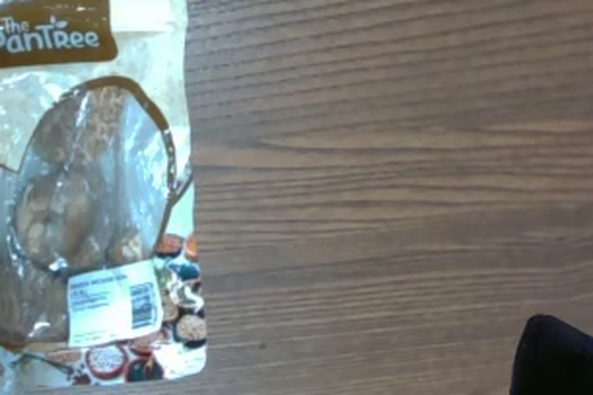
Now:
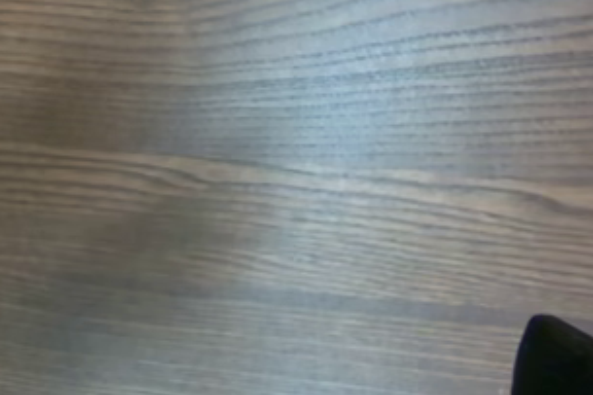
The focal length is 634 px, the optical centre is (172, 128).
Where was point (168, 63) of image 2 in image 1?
out of view
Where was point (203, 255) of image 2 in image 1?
out of view
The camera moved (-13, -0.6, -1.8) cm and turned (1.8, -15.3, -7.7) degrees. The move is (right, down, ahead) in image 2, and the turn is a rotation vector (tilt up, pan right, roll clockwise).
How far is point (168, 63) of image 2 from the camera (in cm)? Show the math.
Match in image 1: out of view, so can't triangulate
Depth by eye ≈ 36.0 cm
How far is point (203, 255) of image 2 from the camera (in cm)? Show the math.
Match in image 1: out of view, so can't triangulate
Depth by eye ≈ 36.2 cm
